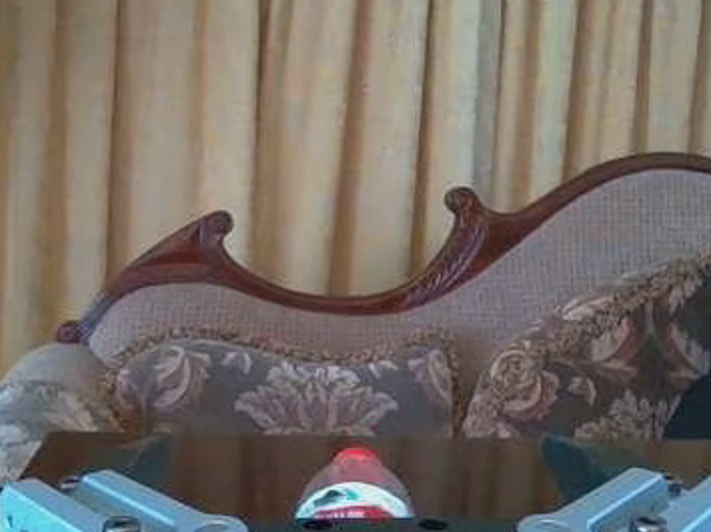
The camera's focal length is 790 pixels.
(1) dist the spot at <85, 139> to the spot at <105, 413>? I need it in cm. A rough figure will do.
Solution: 104 centimetres
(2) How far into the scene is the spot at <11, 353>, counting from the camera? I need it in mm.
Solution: 2230 millimetres
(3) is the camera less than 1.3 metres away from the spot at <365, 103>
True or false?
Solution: False
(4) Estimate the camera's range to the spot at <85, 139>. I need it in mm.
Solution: 2176 millimetres
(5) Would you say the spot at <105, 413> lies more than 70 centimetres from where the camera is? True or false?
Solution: True
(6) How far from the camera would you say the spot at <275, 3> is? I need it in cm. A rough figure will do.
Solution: 221 centimetres
